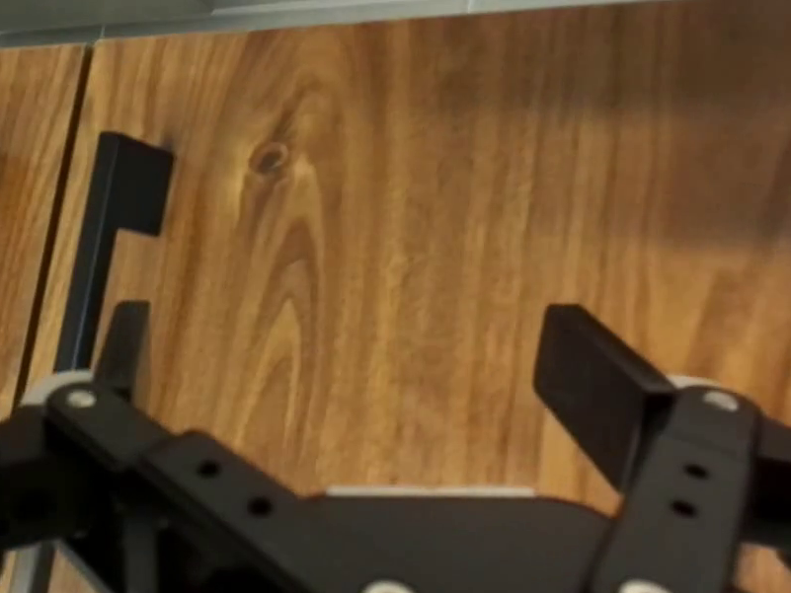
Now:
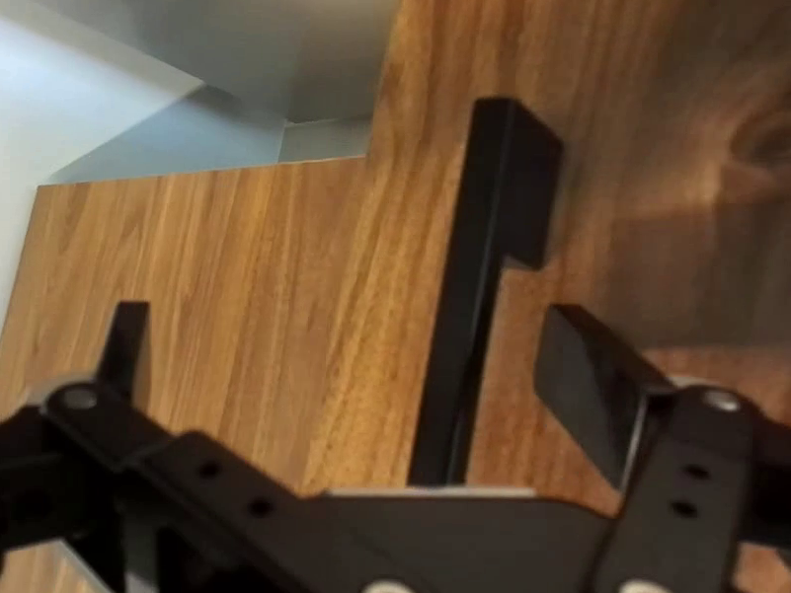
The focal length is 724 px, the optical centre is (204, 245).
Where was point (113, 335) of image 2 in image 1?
on the gripper
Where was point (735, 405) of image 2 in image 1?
on the gripper
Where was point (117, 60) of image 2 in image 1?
out of view
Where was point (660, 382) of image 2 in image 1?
on the gripper
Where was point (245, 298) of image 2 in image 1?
out of view
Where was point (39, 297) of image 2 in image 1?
out of view
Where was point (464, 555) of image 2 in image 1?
on the gripper
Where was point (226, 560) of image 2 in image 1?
on the gripper
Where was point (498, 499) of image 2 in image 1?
on the gripper
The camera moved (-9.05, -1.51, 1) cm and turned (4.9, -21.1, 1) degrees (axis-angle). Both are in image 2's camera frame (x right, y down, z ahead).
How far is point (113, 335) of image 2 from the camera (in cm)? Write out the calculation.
Same point in image 1: it moves with the camera, so can't triangulate
Depth ≈ 13.9 cm
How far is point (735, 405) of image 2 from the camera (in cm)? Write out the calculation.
Same point in image 1: it moves with the camera, so can't triangulate
Depth ≈ 11.3 cm
